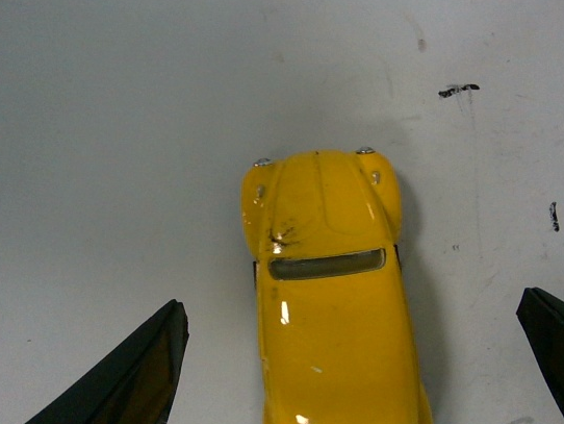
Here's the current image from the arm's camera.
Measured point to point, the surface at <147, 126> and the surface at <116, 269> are 5.4 centimeters apart.
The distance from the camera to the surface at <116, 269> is 14.8 centimeters.
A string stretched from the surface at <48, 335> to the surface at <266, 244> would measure 8.8 centimeters.
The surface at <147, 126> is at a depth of 15.9 centimeters.
